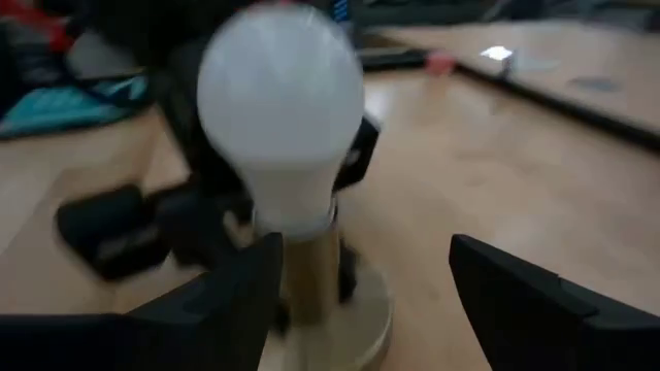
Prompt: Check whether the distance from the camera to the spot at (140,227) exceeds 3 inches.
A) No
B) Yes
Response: B)

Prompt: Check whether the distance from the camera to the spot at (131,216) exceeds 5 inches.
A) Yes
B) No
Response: A)

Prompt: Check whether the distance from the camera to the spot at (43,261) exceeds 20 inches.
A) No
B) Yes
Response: A)

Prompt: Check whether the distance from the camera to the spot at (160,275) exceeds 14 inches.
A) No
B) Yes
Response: A)

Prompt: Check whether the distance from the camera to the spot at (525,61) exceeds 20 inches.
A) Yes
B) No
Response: A)

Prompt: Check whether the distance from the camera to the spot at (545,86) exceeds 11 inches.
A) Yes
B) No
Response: A)

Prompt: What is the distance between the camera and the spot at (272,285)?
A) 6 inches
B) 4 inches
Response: B)

